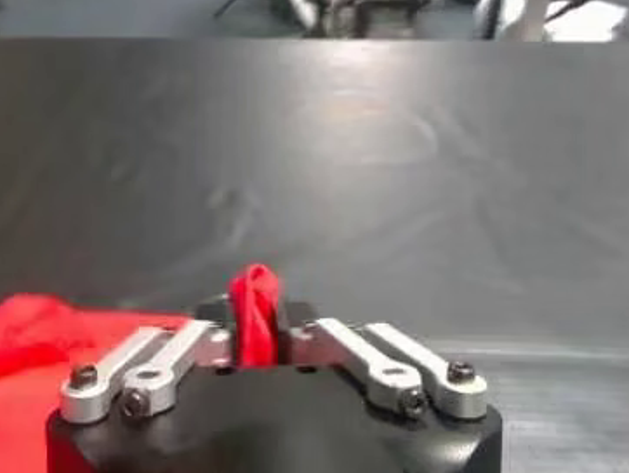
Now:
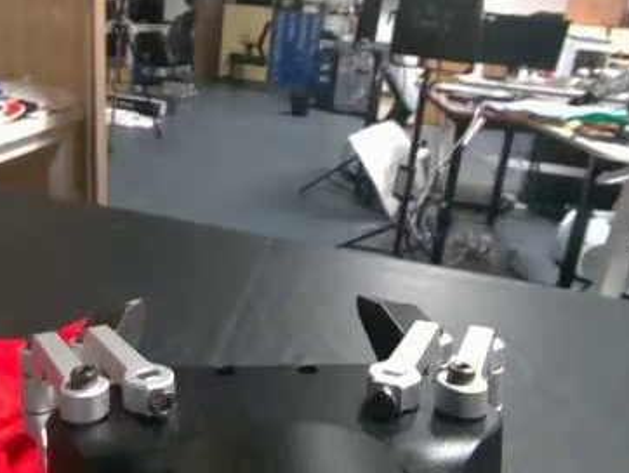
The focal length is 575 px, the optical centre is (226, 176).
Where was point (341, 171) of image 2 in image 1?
out of view
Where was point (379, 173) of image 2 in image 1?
out of view
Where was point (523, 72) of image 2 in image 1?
out of view
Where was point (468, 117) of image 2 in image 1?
out of view
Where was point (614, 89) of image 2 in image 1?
out of view
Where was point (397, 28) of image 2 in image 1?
out of view
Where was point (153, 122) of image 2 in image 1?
out of view
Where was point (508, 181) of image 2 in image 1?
out of view
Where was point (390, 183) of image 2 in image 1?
out of view
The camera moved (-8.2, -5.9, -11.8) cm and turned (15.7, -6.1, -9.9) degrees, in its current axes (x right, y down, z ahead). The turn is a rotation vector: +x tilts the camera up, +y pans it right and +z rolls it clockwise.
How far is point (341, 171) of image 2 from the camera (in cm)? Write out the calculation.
In image 1: out of view, so can't triangulate
Depth by eye ≈ 385.9 cm
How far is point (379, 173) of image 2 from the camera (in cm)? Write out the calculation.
In image 1: out of view, so can't triangulate
Depth by eye ≈ 315.4 cm
